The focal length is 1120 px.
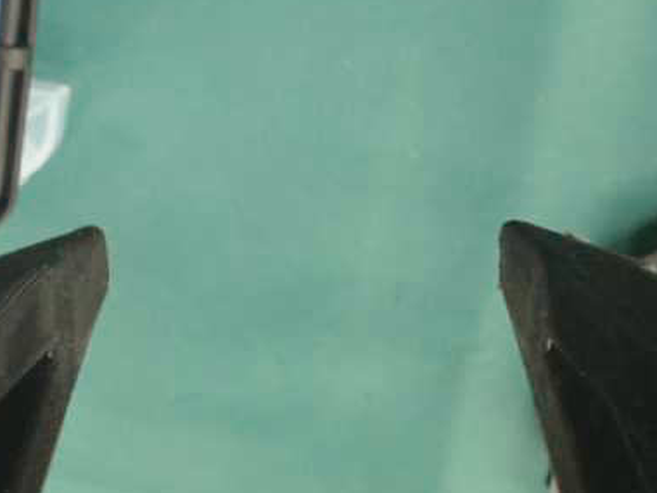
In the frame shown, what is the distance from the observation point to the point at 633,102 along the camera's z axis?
0.383m

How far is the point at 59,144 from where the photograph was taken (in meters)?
0.396

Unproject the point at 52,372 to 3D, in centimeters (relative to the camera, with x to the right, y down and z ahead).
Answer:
(-3.4, 1.5, 13.8)

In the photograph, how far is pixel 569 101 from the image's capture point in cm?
38.3

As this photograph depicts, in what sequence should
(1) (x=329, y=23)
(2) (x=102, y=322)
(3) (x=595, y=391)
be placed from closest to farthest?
(3) (x=595, y=391) → (1) (x=329, y=23) → (2) (x=102, y=322)

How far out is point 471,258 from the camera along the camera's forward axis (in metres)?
0.404

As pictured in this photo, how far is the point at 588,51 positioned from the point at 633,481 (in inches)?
10.89

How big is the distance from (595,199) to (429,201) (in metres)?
0.058

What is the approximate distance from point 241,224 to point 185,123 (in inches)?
1.62

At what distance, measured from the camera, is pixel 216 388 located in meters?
0.425

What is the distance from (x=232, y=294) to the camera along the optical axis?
41.2 cm

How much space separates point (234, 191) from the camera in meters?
0.399

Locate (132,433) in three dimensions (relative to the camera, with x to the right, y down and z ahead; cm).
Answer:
(-7.5, 7.2, 43.3)

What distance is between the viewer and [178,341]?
41.9 cm

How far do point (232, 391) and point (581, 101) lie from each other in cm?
16.6

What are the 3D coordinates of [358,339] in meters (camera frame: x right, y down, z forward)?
(0.011, 0.034, 0.416)

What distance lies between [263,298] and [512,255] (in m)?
0.265

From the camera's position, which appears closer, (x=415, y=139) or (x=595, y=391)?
(x=595, y=391)

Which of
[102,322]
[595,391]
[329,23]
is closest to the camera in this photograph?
[595,391]

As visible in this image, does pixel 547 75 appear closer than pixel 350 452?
Yes

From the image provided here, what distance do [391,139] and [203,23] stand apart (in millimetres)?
76

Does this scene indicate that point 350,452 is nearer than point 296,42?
No

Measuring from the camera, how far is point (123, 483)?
0.440m
